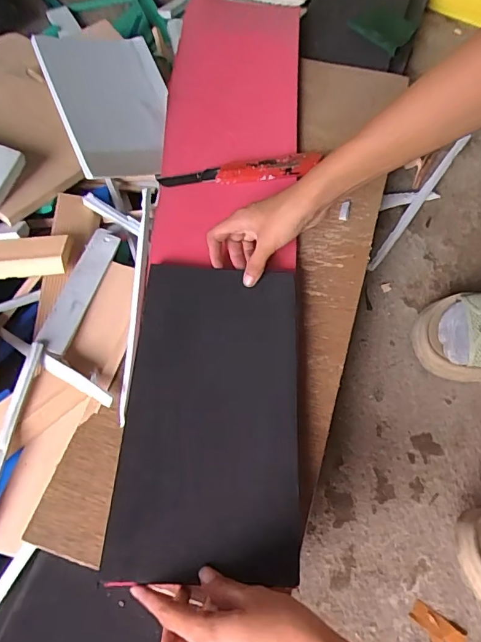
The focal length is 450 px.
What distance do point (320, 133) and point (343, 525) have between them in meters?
0.482

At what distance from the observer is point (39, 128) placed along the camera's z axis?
56.2cm

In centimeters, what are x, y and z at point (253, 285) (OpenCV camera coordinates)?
(1.4, -3.6, 46.5)

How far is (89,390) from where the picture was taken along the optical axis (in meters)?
0.429

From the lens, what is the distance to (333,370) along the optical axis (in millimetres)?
453

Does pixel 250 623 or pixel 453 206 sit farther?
pixel 453 206

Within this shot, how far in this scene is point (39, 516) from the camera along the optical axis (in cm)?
39.2

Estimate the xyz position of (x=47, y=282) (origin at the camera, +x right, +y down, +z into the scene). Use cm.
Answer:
(-20.6, -4.1, 48.9)

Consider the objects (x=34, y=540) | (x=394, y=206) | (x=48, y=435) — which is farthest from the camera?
(x=394, y=206)

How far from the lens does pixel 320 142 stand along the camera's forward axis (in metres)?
0.600

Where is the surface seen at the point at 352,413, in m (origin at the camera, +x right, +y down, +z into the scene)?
(0.124, 0.102, 0.497)

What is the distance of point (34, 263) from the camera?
487mm

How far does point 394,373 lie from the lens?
521 millimetres

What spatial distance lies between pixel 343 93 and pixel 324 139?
0.086 m

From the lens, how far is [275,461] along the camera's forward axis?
16.11 inches

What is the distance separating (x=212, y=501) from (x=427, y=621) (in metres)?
0.229

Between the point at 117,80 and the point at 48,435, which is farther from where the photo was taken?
the point at 117,80

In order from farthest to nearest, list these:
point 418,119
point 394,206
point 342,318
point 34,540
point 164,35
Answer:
point 164,35 > point 394,206 > point 342,318 > point 34,540 > point 418,119

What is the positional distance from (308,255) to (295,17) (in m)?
0.550

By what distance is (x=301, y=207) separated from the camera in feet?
1.331

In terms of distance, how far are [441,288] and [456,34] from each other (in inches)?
22.32

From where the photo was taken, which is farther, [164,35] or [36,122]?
[164,35]

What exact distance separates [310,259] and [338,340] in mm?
104
